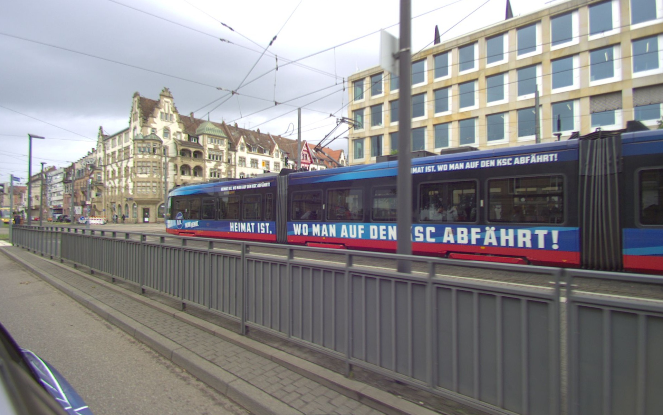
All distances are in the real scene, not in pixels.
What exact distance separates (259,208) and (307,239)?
23.6 ft

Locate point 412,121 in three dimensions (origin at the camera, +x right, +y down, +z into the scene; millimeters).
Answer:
(632, -609, 2544)

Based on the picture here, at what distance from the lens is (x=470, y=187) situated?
12141mm

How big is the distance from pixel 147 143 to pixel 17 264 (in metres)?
59.7

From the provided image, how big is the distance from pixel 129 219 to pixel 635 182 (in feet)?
247

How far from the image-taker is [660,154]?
23.6 ft

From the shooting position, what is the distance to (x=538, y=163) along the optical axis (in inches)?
341

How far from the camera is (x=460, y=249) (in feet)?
32.4

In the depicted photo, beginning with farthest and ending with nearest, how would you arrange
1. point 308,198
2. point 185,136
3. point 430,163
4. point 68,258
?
point 185,136, point 308,198, point 430,163, point 68,258

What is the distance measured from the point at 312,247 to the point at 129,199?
66.3 meters

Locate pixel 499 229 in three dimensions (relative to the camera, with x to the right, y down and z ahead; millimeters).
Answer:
(4605, 591, 9147)

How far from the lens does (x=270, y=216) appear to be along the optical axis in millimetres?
15698

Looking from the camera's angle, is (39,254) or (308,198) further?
(308,198)

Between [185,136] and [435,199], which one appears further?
[185,136]

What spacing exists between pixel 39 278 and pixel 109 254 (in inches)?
115

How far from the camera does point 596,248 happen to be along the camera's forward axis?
7.80 metres

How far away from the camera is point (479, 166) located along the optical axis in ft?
31.6

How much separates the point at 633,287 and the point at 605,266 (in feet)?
3.16

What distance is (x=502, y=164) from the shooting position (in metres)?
9.20

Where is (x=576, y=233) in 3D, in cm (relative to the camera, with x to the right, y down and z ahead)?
(585, 61, 806)

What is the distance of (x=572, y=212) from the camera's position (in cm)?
815

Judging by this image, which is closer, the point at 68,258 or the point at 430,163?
the point at 68,258

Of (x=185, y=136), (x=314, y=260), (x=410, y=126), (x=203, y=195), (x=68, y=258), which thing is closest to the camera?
(x=410, y=126)
